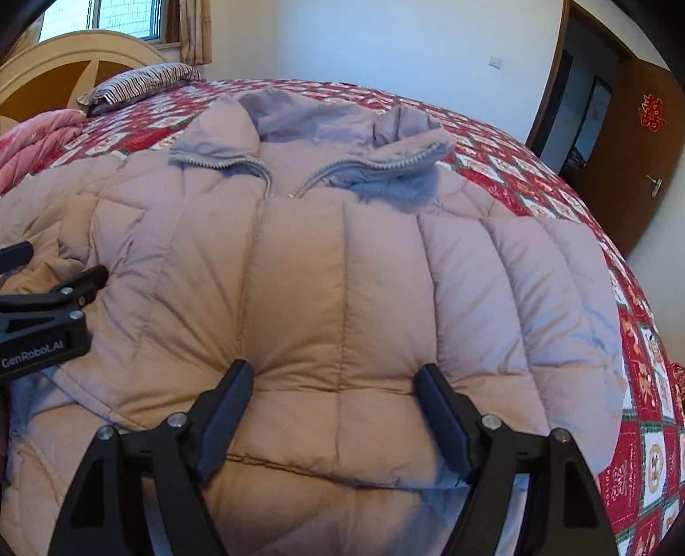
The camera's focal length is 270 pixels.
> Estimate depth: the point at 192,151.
7.0 in
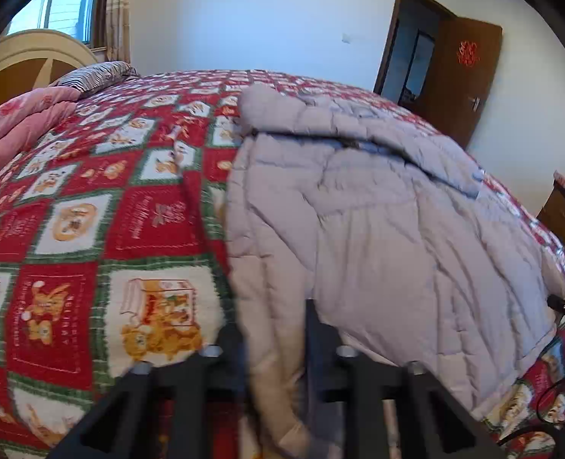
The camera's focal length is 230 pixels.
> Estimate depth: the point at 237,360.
3.1 in
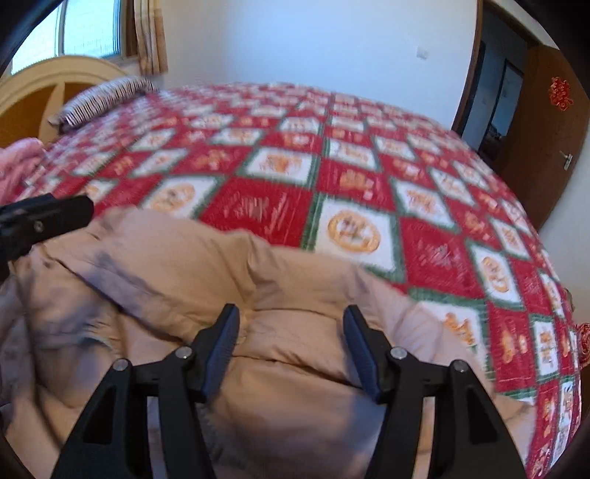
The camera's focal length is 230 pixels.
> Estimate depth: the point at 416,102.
49.7 in
